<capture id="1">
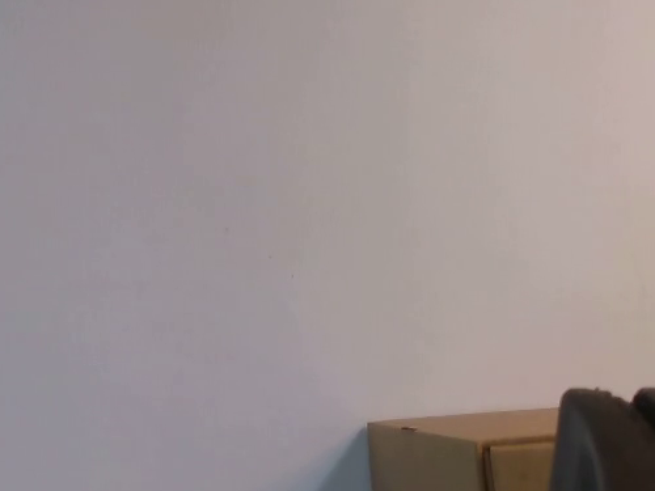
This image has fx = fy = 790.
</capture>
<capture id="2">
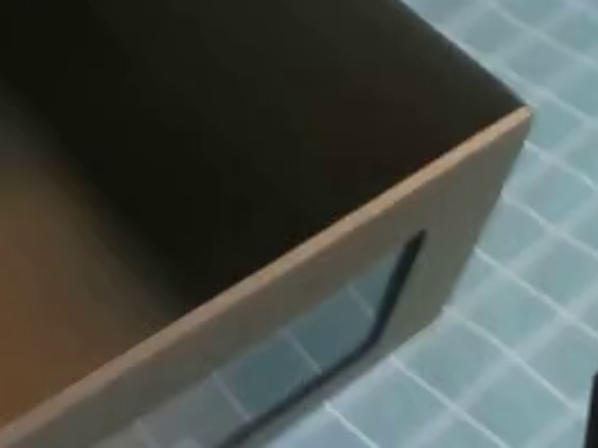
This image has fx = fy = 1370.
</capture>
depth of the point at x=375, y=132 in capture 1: 37 centimetres
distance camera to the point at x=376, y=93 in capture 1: 37 centimetres
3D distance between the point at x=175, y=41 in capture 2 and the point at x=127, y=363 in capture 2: 21 centimetres
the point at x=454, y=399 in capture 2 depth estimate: 68 centimetres
